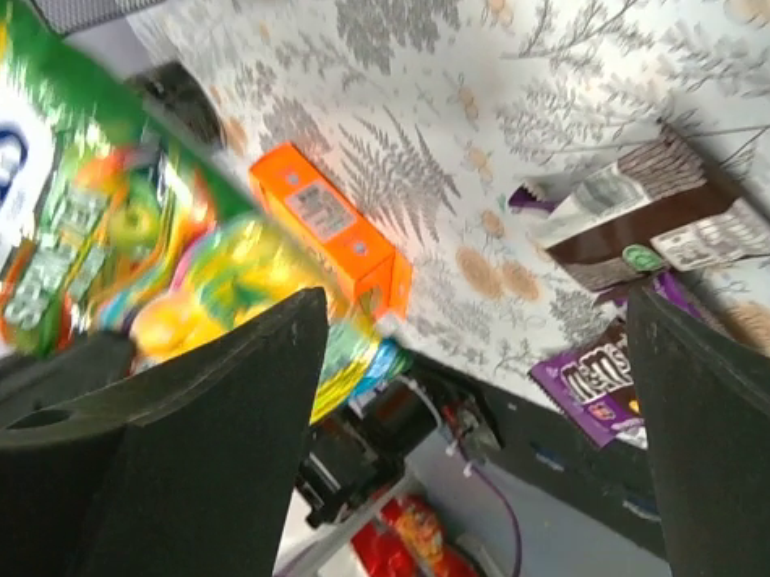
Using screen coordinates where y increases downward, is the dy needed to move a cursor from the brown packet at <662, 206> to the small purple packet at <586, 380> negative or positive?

positive

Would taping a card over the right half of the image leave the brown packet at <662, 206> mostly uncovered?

no

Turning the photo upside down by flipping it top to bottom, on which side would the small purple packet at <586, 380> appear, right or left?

right

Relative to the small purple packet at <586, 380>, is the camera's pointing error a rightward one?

no

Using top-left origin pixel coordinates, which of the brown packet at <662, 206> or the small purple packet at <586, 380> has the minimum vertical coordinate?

the brown packet

